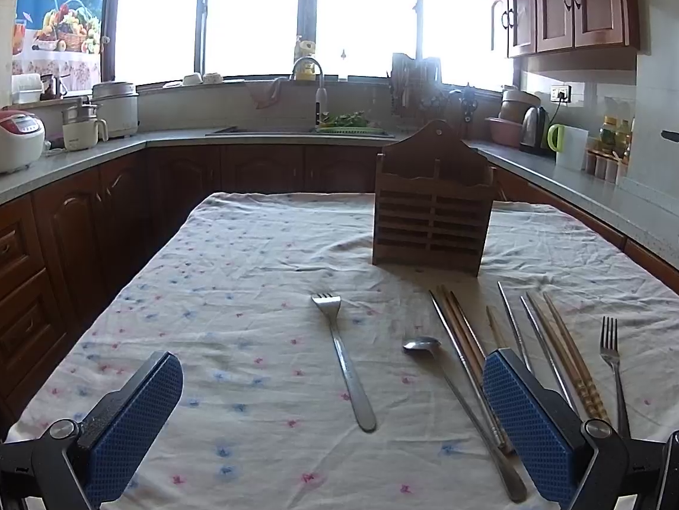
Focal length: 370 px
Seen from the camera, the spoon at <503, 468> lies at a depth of 18.7 centimetres.
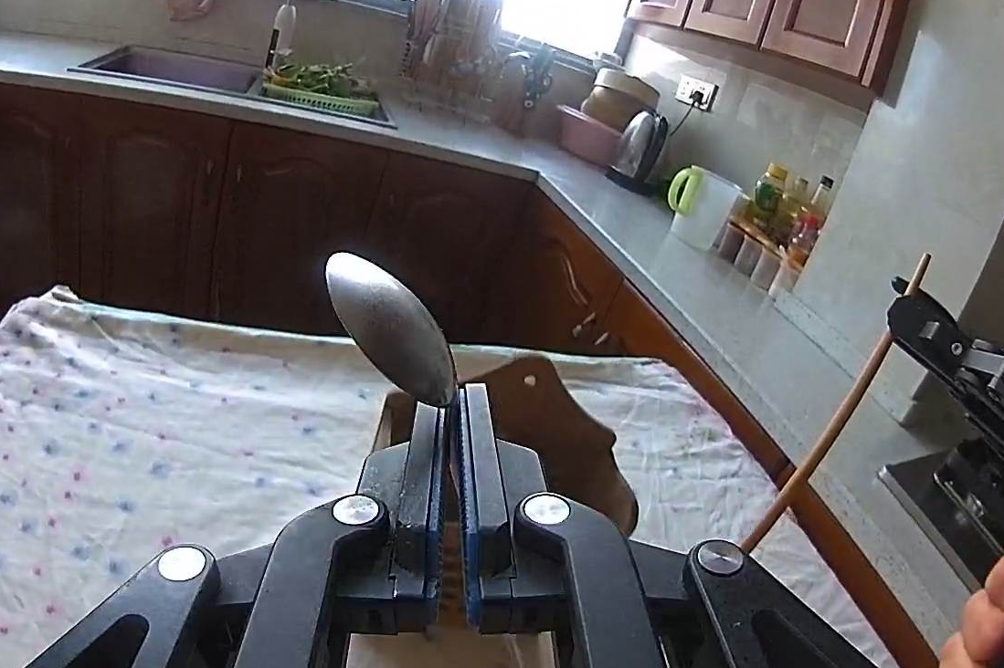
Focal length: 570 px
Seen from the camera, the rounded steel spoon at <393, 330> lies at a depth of 9.8 centimetres.
